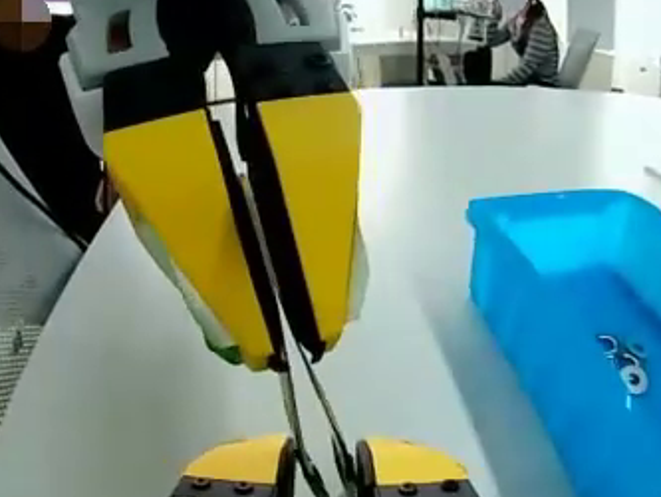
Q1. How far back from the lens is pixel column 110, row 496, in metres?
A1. 0.127 metres

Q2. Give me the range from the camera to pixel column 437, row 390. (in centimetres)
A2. 17.0 centimetres

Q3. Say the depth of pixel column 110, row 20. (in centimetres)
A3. 9.1 centimetres

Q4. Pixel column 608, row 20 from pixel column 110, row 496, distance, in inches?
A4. 184.2 inches

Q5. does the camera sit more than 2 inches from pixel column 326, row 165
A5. Yes

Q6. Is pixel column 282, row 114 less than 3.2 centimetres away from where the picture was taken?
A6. No

